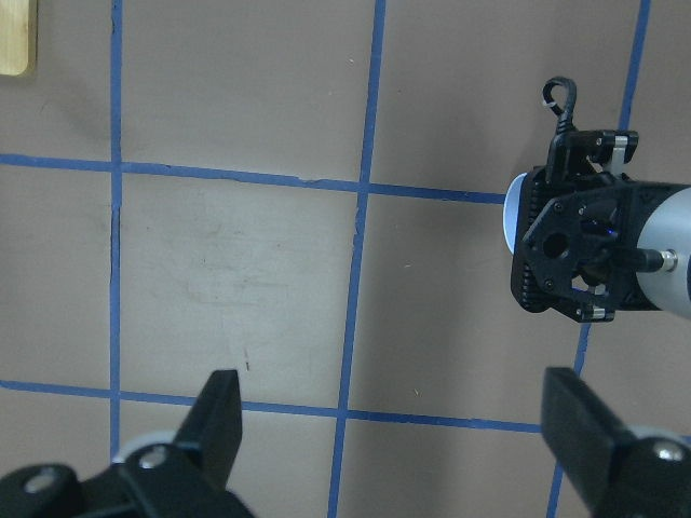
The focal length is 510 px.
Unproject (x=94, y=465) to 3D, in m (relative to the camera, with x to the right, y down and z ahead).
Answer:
(-0.281, 0.226, 0.544)

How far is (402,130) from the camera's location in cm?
48.0

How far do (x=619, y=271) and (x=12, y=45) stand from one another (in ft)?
1.741

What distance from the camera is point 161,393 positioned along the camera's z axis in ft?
1.733

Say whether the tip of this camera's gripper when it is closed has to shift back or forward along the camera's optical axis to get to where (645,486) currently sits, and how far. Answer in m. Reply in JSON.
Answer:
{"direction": "back", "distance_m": 0.071}

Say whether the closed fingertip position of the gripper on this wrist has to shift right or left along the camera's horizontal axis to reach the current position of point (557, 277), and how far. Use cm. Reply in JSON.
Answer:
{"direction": "right", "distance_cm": 11.1}

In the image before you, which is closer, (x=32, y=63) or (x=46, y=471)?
(x=46, y=471)

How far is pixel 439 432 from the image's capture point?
53.5 centimetres

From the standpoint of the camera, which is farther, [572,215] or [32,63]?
[32,63]

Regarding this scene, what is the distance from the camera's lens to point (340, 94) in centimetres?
47.5

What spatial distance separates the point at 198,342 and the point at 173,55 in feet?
0.918

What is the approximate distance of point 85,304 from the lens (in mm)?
511

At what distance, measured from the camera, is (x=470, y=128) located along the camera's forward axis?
480mm

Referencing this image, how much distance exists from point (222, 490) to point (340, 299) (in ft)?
1.401

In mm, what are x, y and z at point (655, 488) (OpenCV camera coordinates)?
(52, 40, 87)

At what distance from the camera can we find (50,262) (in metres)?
0.503

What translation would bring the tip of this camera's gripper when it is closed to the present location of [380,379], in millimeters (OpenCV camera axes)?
(16, 88, 365)

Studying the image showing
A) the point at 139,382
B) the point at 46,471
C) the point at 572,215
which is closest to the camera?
the point at 46,471

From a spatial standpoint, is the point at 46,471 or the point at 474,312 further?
the point at 474,312

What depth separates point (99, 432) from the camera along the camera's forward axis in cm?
53.7

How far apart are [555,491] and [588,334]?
0.180 m

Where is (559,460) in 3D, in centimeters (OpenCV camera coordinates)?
(5.4, 5.3, 13.2)

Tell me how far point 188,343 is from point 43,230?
0.180 meters

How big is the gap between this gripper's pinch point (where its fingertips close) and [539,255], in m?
0.180

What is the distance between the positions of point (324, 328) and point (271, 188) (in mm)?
150

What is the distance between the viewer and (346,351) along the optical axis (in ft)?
1.704

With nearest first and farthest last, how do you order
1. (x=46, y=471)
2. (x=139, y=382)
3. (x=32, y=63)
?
(x=46, y=471), (x=32, y=63), (x=139, y=382)
